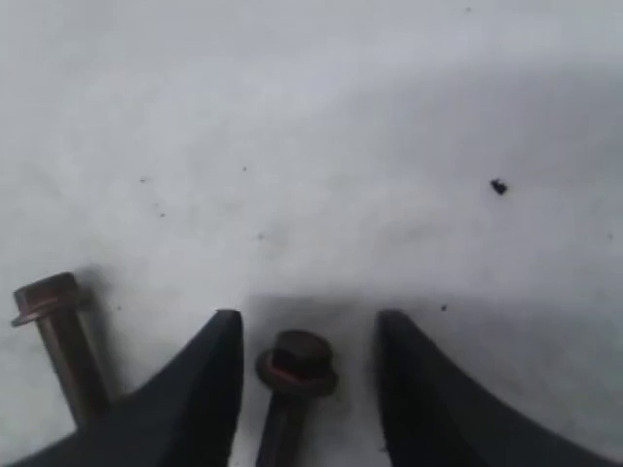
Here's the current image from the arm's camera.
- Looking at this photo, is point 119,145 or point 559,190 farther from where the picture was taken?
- Point 119,145
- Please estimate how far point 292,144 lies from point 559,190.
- 0.067 metres
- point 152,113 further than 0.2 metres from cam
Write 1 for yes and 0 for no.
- 0
